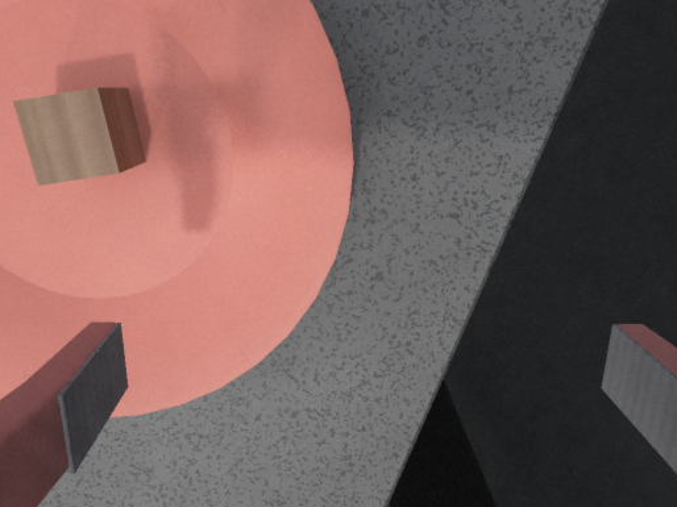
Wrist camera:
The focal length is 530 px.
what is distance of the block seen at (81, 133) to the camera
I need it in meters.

0.135 m.

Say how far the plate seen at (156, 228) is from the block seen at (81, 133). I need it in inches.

Around 1.6 in, point to point.

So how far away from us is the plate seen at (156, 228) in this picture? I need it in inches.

Close to 6.5 in.

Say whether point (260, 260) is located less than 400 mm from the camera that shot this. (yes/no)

yes

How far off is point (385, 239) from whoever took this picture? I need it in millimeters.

Looks like 173 mm.

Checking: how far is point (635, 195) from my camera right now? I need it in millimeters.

Approximately 570 mm.

